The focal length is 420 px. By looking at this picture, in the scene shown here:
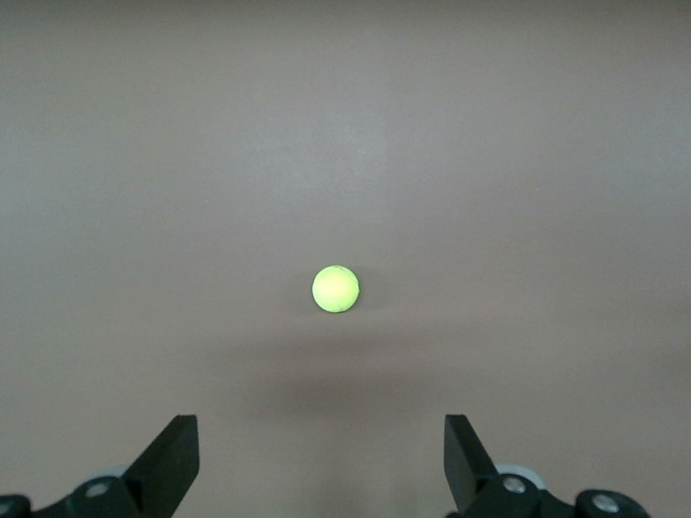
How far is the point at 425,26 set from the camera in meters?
0.586

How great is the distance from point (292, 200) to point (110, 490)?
1.665 feet

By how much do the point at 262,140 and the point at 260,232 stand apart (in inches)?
5.03

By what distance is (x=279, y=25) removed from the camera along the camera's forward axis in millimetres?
586

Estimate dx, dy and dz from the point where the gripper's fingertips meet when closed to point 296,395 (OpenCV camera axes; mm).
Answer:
(-67, 133, 454)

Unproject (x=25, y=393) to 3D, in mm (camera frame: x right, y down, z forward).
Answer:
(-474, 190, 608)

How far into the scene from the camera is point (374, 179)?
23.19 inches

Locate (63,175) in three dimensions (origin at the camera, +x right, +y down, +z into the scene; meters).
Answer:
(-0.401, -0.124, 0.582)

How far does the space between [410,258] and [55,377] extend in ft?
1.795

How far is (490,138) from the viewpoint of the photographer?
58.6 centimetres

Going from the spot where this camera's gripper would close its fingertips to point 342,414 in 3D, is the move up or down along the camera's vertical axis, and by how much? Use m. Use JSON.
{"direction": "down", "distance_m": 0.162}

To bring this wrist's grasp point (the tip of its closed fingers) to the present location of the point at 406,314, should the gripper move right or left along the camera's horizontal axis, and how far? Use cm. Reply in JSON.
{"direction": "right", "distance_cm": 9.4}

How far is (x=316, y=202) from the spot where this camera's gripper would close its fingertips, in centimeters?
45.2

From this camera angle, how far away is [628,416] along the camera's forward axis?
615 mm

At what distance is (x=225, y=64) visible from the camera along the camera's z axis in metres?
0.577

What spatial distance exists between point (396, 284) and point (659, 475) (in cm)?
48.2

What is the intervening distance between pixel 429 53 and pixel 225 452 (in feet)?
2.124

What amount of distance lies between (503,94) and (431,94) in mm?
101

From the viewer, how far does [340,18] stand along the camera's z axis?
1.927ft

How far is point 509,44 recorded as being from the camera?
1.915 feet

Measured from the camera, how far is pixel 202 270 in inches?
23.53

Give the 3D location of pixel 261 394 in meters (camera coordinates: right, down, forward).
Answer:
(-0.129, 0.193, 0.618)
